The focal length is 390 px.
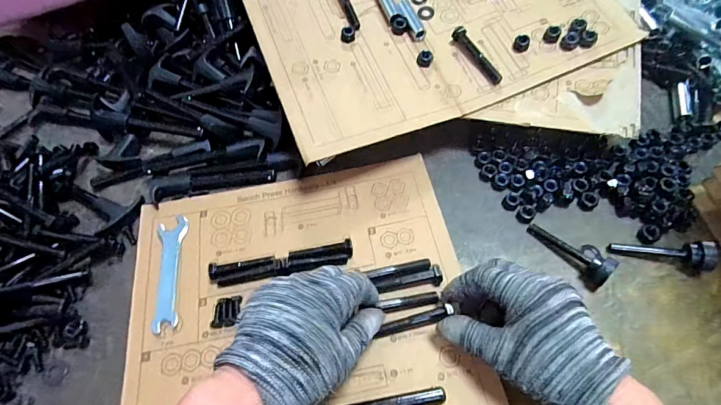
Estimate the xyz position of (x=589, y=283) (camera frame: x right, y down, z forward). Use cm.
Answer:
(20.5, 7.3, 34.7)

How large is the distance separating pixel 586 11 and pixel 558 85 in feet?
0.327

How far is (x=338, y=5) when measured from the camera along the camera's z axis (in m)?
0.463

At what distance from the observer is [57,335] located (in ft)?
1.128

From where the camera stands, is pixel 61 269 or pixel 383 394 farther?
pixel 61 269

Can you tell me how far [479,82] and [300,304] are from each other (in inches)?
11.82

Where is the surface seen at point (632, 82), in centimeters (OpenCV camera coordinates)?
(27.5, -12.1, 39.2)

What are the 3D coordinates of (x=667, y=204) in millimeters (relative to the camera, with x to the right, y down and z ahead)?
(293, 2, 370)

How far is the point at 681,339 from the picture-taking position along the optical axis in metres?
0.322

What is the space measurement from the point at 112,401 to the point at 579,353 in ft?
1.171

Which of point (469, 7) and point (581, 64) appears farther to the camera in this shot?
point (469, 7)

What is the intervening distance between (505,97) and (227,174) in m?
0.308

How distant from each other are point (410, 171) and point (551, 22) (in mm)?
227

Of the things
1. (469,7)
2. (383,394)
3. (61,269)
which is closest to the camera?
(383,394)

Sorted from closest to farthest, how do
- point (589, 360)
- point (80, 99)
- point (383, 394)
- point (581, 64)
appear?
point (589, 360) < point (383, 394) < point (581, 64) < point (80, 99)

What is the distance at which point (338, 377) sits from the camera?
257mm

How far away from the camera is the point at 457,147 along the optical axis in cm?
43.8

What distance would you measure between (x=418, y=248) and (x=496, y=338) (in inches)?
4.51

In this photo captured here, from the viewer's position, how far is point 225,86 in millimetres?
448

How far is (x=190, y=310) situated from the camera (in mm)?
350

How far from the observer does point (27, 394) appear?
0.325 m

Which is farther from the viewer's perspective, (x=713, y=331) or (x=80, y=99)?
(x=80, y=99)

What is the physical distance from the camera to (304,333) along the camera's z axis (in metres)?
0.246
